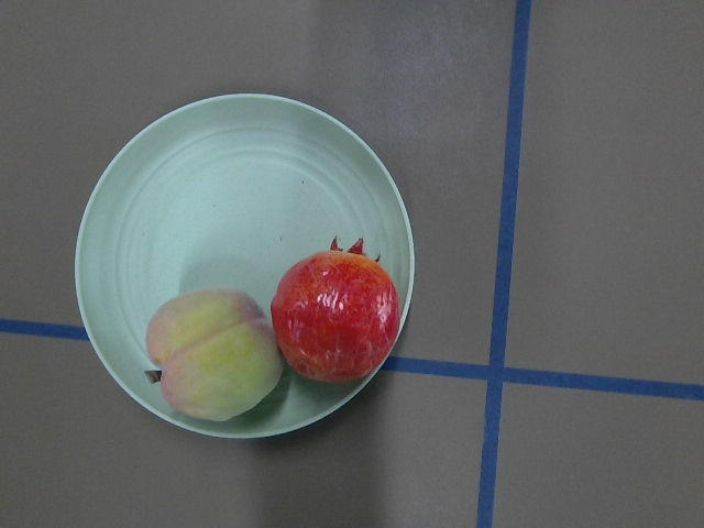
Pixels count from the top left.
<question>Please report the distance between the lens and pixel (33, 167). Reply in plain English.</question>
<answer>Along the camera's viewing axis, pixel (33, 167) is 38.7 centimetres out.</answer>
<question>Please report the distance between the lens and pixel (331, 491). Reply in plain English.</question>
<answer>Along the camera's viewing axis, pixel (331, 491) is 35.0 centimetres out.</answer>
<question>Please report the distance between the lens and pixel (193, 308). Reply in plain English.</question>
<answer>Along the camera's viewing axis, pixel (193, 308) is 29.5 centimetres out.</answer>
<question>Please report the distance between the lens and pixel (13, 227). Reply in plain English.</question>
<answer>Along the camera's viewing axis, pixel (13, 227) is 38.6 centimetres out.</answer>
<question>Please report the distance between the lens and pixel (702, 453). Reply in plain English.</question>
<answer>Along the camera's viewing axis, pixel (702, 453) is 32.7 centimetres out.</answer>
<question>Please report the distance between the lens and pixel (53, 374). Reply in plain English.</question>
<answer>Along the camera's viewing axis, pixel (53, 374) is 37.5 centimetres out.</answer>
